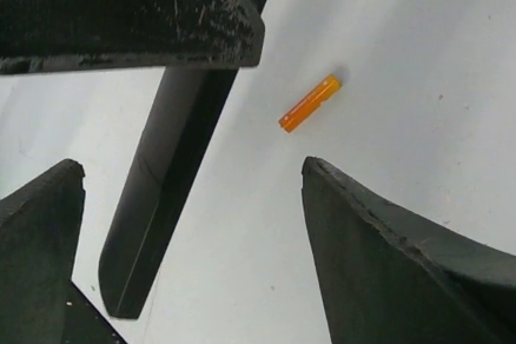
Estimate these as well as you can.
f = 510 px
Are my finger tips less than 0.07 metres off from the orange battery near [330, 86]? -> no
